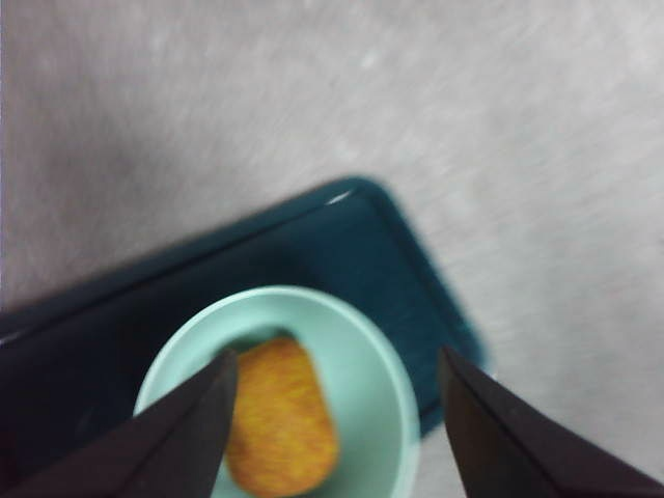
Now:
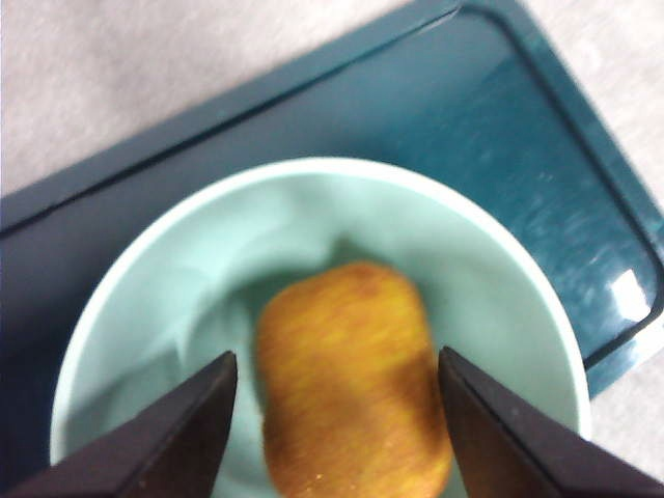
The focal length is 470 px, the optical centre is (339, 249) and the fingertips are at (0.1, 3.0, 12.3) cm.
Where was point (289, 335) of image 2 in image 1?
[244, 382]
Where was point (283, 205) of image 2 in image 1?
[249, 309]
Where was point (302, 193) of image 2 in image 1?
[260, 304]
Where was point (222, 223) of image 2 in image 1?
[217, 321]
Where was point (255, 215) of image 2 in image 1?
[234, 315]
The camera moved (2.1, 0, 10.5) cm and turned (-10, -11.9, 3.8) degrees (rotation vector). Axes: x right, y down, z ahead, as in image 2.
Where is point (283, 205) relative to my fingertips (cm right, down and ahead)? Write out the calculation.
Same point in image 1: (249, 309)
Lens distortion: small
Corrected for the turn = (249, 309) rotated by (10, 11.9, -3.8) degrees = (350, 229)
Shift in x = 350 - 283 = 67 px
Pixels from centre = 350 - 339 = 11 px
Depth = (focal length · move right - pixels from centre · move ahead) / shift = (470 · 2.1 - 11 · 10.5) / 67 = (987 - 115.5) / 67 = 871.5 / 67 = 13.0 cm
Right of the camera = (x - centre x) · depth / focal length = (283 - 339) · 13.0 / 470 = -1.5 cm
Down from the camera = (y - centre y) · depth / focal length = (205 - 249) · 13.0 / 470 = -1.2 cm
Offset = (right, down, depth) - fingertips = (-1.5, -1.2, 13.0) - (0.1, 3.0, 12.3) = (-1.6, -4.2, 0.7) cm
Between the fingers? no
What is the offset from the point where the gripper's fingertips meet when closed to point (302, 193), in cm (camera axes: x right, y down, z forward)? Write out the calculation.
Same point in image 1: (260, 304)
Lens distortion: small
Corrected for the turn = (260, 304) rotated by (10, 11.9, -3.8) degrees = (360, 223)
Shift in x = 360 - 302 = 58 px
Pixels from centre = 360 - 339 = 21 px
Depth = (focal length · move right - pixels from centre · move ahead) / shift = (470 · 2.1 - 21 · 10.5) / 58 = (987 - 220.5) / 58 = 766.5 / 58 = 13.2 cm
Right of the camera = (x - centre x) · depth / focal length = (302 - 339) · 13.2 / 470 = -1.0 cm
Down from the camera = (y - centre y) · depth / focal length = (193 - 249) · 13.2 / 470 = -1.6 cm
Offset = (right, down, depth) - fingertips = (-1.0, -1.6, 13.2) - (0.1, 3.0, 12.3) = (-1.1, -4.6, 0.9) cm
Between the fingers? no
